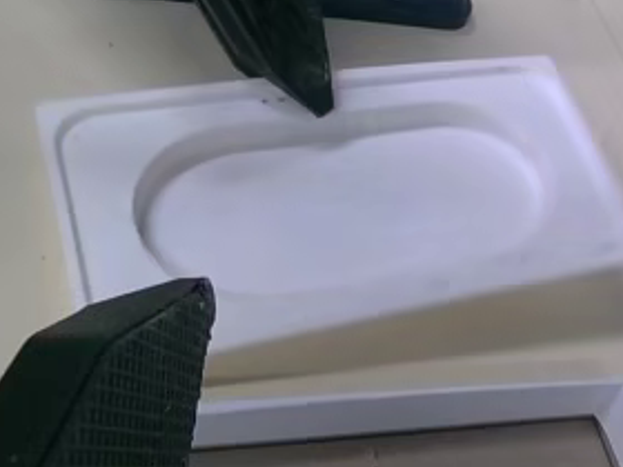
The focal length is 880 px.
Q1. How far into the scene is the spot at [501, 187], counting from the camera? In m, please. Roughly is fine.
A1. Maybe 0.31 meters.

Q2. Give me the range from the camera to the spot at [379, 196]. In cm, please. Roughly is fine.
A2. Approximately 29 centimeters.

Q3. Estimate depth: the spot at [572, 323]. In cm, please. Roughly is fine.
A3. It's 28 centimeters away.

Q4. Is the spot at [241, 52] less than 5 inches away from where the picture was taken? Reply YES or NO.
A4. NO.

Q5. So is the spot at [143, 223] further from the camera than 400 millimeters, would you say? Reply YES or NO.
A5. NO.

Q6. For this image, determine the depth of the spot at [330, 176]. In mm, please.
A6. Roughly 290 millimeters from the viewpoint.

